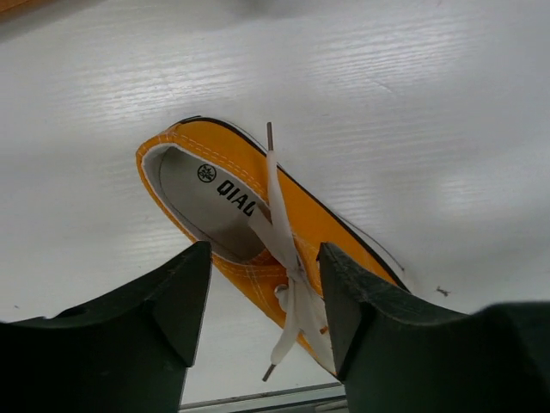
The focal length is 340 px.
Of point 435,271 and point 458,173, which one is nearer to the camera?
point 458,173

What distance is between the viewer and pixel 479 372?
39 mm

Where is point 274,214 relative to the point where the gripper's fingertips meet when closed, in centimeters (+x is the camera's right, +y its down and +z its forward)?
(0.4, -1.5, 1.7)

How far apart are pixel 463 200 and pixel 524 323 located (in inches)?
9.14

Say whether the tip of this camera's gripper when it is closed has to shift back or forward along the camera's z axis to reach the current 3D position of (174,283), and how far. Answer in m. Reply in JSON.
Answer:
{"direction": "back", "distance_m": 0.049}

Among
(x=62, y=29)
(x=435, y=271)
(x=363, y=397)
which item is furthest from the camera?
(x=435, y=271)

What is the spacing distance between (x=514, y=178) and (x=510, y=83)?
0.212 ft

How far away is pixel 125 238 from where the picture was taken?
230 millimetres

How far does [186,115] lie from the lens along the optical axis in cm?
21.0

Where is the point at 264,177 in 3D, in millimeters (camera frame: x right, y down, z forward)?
(-7, -17, 172)

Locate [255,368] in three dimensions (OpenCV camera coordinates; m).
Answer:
(-0.017, 0.125, 0.266)

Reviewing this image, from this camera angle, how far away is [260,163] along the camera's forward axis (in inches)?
6.94

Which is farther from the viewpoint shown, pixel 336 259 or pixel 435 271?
pixel 435 271

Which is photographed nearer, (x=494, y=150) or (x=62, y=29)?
(x=62, y=29)

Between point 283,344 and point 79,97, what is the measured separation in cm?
18.9

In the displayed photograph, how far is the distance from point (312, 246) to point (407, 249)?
10.5 cm

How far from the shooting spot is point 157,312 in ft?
0.284

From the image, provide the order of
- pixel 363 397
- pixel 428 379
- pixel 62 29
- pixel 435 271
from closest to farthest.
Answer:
pixel 428 379
pixel 363 397
pixel 62 29
pixel 435 271

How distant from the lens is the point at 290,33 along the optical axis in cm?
20.1

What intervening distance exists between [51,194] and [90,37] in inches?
4.00

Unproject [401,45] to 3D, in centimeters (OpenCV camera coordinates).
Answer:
(7.7, -10.3, 20.7)

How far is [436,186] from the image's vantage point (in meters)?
0.233

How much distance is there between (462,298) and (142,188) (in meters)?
0.251

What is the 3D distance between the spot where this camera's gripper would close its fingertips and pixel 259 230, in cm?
3.4

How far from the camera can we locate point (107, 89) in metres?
0.203

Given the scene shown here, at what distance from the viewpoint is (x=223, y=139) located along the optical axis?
0.560 ft

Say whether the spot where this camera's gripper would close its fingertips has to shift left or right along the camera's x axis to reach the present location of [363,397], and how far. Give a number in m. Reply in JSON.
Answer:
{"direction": "right", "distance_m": 0.027}
